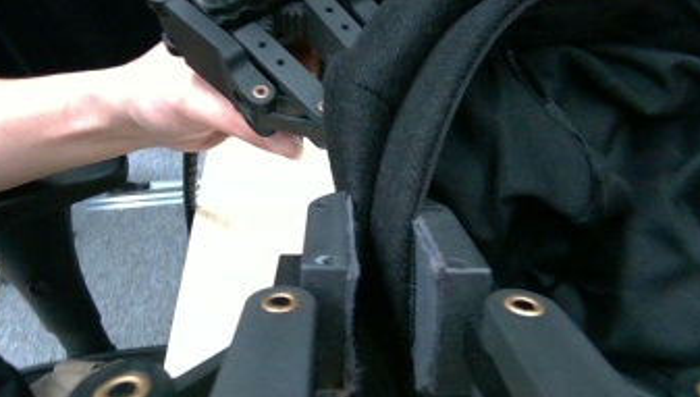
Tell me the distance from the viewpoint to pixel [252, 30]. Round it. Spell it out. Seventeen centimetres.
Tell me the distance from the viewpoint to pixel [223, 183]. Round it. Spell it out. Forty centimetres.
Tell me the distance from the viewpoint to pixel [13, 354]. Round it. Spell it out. One hundred nine centimetres.
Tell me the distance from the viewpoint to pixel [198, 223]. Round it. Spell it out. Thirty-eight centimetres.
